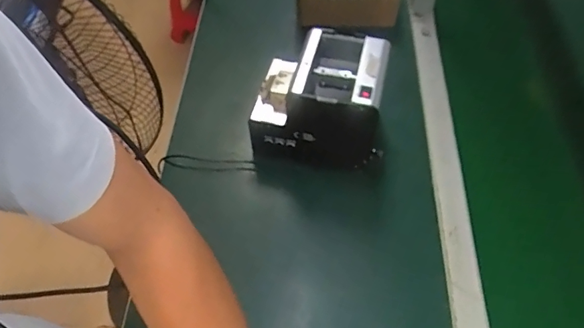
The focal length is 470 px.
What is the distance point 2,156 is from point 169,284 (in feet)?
0.49

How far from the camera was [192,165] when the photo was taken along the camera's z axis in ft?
2.26

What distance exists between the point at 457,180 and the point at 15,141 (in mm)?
498

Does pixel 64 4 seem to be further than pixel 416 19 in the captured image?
No

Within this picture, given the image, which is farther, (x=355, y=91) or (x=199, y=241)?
(x=355, y=91)

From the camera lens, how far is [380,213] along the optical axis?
62.2 centimetres

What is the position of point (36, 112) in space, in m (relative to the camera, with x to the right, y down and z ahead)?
(-0.142, -0.029, 0.262)

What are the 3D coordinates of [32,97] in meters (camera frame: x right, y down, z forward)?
(-0.143, -0.037, 0.259)

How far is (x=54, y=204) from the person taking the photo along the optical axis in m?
0.28

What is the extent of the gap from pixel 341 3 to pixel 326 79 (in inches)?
7.99

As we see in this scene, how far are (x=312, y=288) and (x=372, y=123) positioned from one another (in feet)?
0.74

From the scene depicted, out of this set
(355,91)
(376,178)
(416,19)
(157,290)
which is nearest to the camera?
(157,290)

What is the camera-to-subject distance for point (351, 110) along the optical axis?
0.57 m

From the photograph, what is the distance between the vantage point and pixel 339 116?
22.99 inches

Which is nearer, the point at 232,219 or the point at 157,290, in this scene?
the point at 157,290

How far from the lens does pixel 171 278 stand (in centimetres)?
34.8

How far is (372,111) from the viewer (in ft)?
1.85

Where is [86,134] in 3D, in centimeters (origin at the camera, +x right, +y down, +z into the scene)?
(-13.1, -1.9, 30.1)

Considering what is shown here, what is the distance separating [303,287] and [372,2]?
17.90 inches

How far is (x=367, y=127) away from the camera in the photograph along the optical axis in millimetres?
588

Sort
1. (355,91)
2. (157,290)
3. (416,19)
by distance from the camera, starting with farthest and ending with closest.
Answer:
1. (416,19)
2. (355,91)
3. (157,290)

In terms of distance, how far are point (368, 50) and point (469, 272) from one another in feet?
1.02

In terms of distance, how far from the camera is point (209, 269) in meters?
0.36
